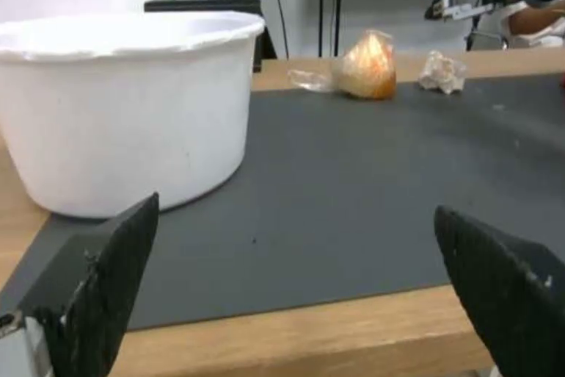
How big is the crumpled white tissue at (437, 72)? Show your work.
True size ~ 6.0 cm
Opposite edges: (423, 66), (463, 84)
Size in pixels = sqrt((463 - 423)**2 + (84 - 66)**2) = 44 px
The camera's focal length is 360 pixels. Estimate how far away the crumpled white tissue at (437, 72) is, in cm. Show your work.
Distance from the camera = focal length * true size / size in pixels = 360 * 6.0 / 44 = 49.1 cm
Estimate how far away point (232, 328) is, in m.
0.177
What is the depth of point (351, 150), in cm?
34.7
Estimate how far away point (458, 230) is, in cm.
10.8
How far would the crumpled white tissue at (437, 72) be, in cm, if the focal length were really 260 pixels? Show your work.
Distance from the camera = focal length * true size / size in pixels = 260 * 6.0 / 44 = 35.5 cm
